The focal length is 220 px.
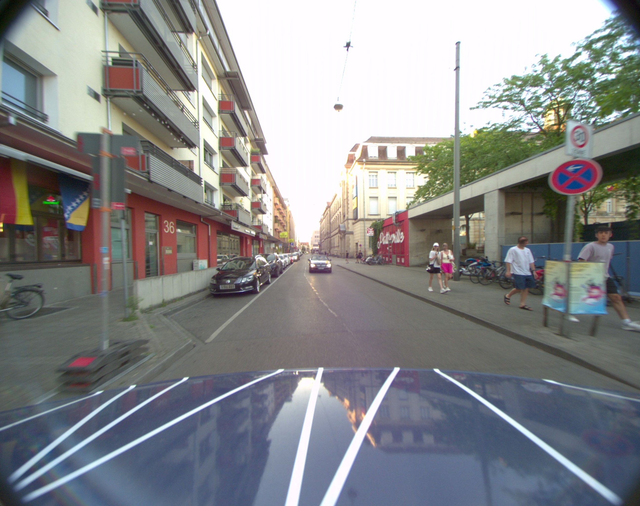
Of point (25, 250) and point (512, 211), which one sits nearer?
point (25, 250)

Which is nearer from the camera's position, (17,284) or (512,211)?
(17,284)

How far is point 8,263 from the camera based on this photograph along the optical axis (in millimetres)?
6304

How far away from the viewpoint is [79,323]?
16.5 ft

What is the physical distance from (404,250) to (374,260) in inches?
187

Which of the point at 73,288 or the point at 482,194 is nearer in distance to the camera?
the point at 73,288

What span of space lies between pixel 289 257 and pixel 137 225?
19.6 metres

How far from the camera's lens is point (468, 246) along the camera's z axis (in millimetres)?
19975

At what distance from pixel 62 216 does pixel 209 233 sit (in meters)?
9.29

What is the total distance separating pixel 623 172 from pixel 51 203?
779 inches

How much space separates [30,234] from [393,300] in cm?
1029

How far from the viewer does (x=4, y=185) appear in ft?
15.7

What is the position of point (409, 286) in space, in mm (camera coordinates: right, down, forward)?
(3931, 1391, 10038)

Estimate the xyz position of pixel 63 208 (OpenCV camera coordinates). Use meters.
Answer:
(-6.83, -1.23, 5.96)

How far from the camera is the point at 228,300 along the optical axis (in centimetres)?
836

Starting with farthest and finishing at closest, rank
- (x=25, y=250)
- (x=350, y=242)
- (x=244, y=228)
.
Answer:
(x=350, y=242) > (x=244, y=228) > (x=25, y=250)

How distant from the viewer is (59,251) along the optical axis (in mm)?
6420

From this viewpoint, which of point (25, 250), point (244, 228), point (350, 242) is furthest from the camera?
point (350, 242)

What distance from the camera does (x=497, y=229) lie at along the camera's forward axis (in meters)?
10.4

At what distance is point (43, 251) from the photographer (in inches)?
249

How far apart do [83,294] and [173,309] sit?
8.82ft

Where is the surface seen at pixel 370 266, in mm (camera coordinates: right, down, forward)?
(4816, 1124, 22072)

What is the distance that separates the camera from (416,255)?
19.5 m
